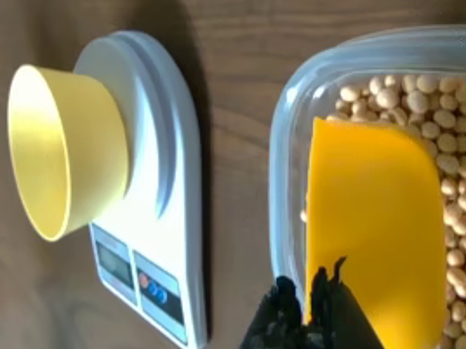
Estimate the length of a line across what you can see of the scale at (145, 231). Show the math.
Physical span ≈ 22.1 cm
Opposite edges: (131, 32), (157, 326)
Span in the image = √((157 - 131)² + (326 - 32)²) = 295 px
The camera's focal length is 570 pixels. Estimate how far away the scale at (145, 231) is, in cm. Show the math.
Depth = focal length × physical span / span in the image = 570 × 22.1 / 295 = 42.7 cm
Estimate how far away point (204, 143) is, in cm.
37.9
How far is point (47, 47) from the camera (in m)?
0.57
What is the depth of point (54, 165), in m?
0.43
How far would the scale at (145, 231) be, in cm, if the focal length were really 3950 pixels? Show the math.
Depth = focal length × physical span / span in the image = 3950 × 22.1 / 295 = 295.9 cm
